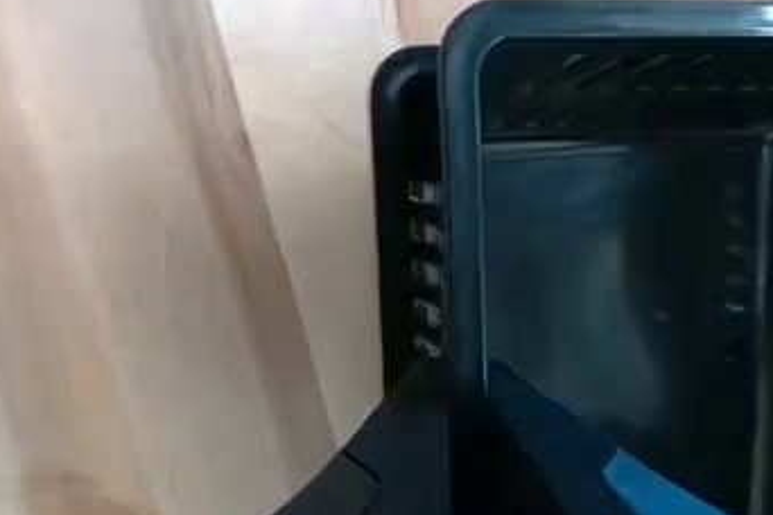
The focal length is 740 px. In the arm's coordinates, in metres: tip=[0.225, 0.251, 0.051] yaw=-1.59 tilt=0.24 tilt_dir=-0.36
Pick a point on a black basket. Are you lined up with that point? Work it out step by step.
Black basket: pixel (767, 215)
Going straight down, the gripper lands at: (414, 308)
Offset right in the picture ≈ 0.077 m
Offset up in the picture ≈ 0.022 m
Picture right, in the arm's axes = (cos(yaw), sin(yaw)) = (cos(-1.59), sin(-1.59)) = (-0.019, -1.000)
Picture up, in the arm's axes = (-sin(yaw), cos(yaw)) = (1.000, -0.019)
Move = offset right × picture right + offset up × picture up = 0.077 × (-0.019, -1.000) + 0.022 × (1.000, -0.019) = (0.021, -0.077) m
Goal = tip + move = (0.225, 0.251) + (0.021, -0.077) = (0.246, 0.174) m
Distance to move = √(0.021² + (-0.077)²) = 0.080 m
Lined up (within 0.02 m)? 0.080 ≥ 0.02, so no
